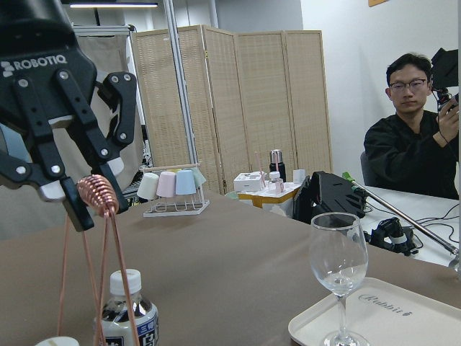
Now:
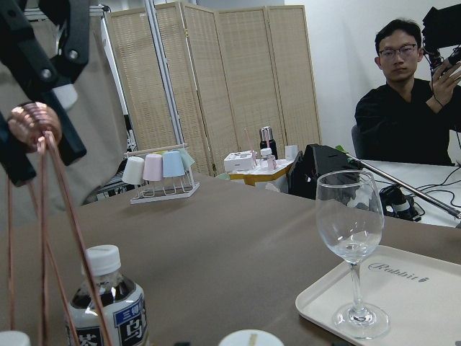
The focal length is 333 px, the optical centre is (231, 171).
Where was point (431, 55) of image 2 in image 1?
[439, 91]
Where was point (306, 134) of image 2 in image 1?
[317, 155]
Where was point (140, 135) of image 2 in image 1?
[155, 148]
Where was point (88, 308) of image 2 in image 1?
[114, 321]
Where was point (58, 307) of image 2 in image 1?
[75, 313]
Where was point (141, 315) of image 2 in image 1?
[155, 330]
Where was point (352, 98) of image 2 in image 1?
[364, 121]
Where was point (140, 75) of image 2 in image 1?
[160, 92]
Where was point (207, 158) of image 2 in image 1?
[218, 174]
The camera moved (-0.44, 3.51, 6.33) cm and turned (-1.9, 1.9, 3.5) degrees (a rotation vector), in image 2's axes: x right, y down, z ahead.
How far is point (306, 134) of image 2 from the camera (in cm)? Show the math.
Match in image 1: (317, 155)
Lens distortion: small
Corrected for the turn = (317, 155) rotated by (1.9, -1.9, -3.5) degrees = (304, 139)
Disparity in y = 139 - 134 = 5 px, too small to triangulate
Depth ~ 267.2 cm
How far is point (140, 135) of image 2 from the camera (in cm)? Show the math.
Match in image 1: (155, 148)
Lens distortion: small
Corrected for the turn = (155, 148) rotated by (1.9, -1.9, -3.5) degrees = (141, 142)
Disparity in y = 142 - 135 = 7 px, too small to triangulate
Depth ~ 193.6 cm
